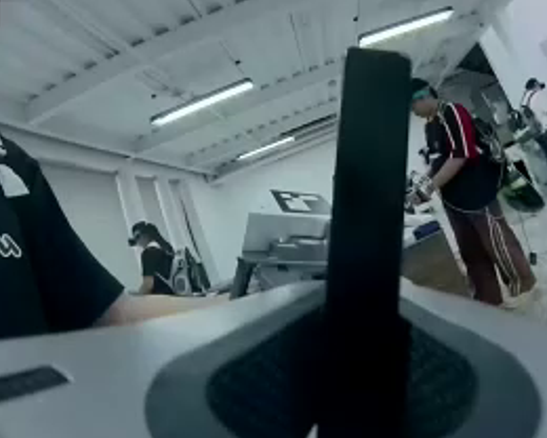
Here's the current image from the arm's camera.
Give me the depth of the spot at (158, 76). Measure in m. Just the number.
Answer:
2.95
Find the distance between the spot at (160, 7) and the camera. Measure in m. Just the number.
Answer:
2.04
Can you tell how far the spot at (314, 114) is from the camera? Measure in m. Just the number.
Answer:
4.46
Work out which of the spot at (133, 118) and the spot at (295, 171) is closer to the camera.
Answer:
spot at (133, 118)
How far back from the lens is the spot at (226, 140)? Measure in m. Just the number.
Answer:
4.62
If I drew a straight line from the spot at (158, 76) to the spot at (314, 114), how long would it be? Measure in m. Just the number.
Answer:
2.32
